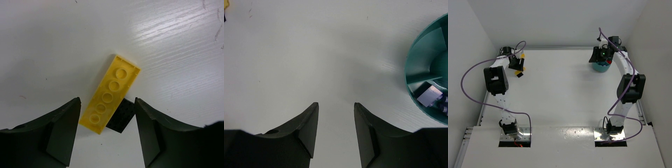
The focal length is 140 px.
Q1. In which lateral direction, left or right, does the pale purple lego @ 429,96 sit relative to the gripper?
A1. right

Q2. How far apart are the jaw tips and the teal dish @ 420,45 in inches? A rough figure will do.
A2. approximately 8 inches

